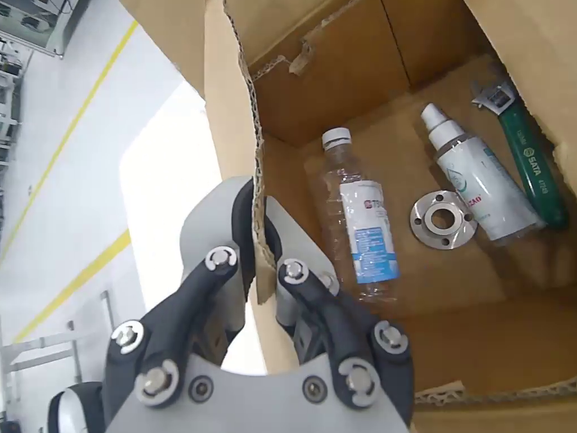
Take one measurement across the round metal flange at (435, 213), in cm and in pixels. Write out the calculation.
Physical size ≈ 5.7 cm
Edges: (423, 195), (457, 247)
Size in the image = √((457 - 423)² + (247 - 195)²) = 62 px
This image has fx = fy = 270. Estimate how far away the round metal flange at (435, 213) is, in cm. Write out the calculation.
Depth = focal length × physical size / size in the image = 270 × 5.7 / 62 = 24.8 cm
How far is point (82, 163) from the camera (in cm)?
228.3
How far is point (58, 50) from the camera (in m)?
2.883
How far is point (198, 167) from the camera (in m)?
0.482
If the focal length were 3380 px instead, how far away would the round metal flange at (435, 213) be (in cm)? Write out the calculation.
Depth = focal length × physical size / size in the image = 3380 × 5.7 / 62 = 310.7 cm
